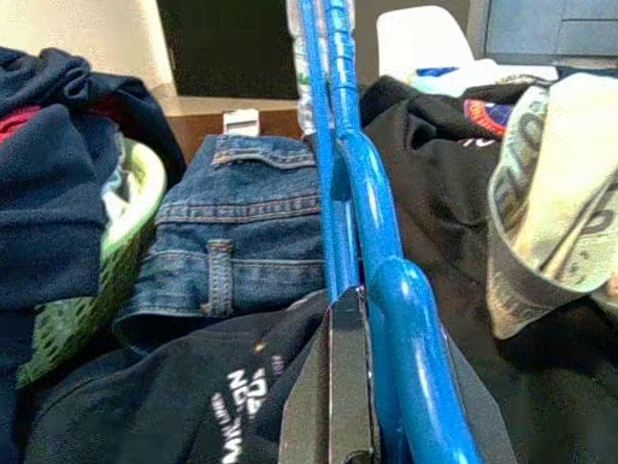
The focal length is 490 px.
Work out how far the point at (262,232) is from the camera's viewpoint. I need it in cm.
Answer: 29.9
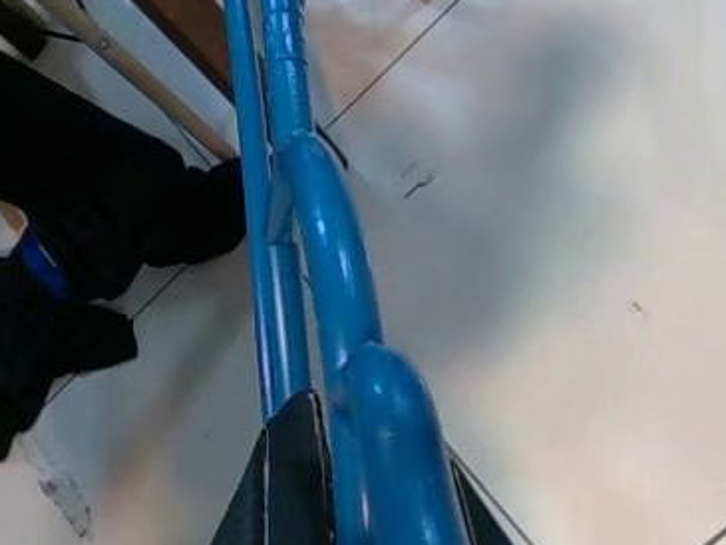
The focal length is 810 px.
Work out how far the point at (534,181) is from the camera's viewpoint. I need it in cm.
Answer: 85.0
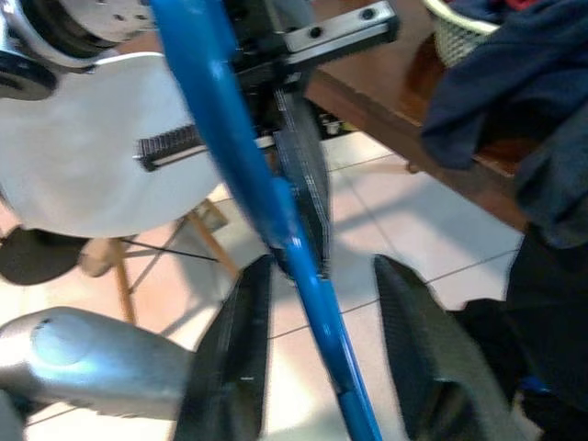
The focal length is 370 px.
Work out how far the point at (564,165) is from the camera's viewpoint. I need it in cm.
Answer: 32.4
